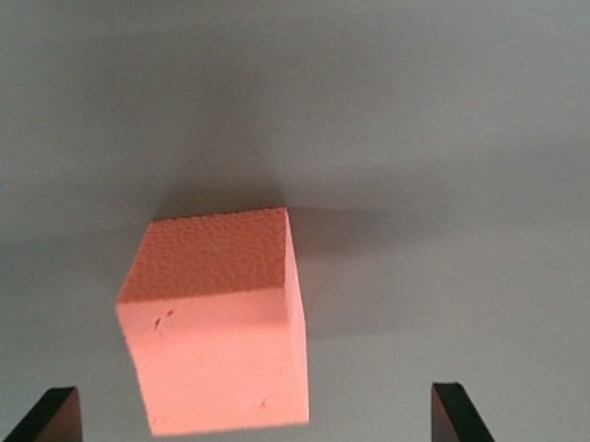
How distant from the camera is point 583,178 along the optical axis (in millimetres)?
252

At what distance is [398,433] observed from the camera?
0.327 meters

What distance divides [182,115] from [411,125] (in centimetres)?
9.3

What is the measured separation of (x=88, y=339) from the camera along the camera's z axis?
294 mm

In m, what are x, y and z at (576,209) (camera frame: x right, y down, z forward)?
(0.124, -0.005, 0.260)

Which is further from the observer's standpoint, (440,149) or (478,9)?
(440,149)

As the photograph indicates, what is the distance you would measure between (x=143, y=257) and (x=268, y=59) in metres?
0.092

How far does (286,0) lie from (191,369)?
0.459ft

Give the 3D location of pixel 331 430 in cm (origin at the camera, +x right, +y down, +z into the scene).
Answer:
(1.9, 11.1, 32.5)

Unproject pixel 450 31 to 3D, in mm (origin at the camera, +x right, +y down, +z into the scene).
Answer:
(59, -72, 221)

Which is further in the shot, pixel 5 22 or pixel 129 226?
pixel 129 226

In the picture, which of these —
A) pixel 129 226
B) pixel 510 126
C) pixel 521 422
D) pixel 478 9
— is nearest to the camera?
pixel 478 9

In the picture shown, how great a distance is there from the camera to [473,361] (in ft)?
0.990

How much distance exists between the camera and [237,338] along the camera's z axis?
0.704 ft

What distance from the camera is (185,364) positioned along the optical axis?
220mm

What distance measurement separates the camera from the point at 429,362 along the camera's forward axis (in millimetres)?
302

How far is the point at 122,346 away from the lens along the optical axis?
296 mm

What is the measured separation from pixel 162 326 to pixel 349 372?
12.5cm

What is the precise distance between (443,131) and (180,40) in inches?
4.36

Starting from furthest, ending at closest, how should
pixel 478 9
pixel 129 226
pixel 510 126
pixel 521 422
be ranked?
pixel 521 422
pixel 129 226
pixel 510 126
pixel 478 9

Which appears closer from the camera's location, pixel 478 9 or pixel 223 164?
pixel 478 9

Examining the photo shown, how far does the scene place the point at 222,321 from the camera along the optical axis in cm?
21.2

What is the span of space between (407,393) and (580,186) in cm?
13.5
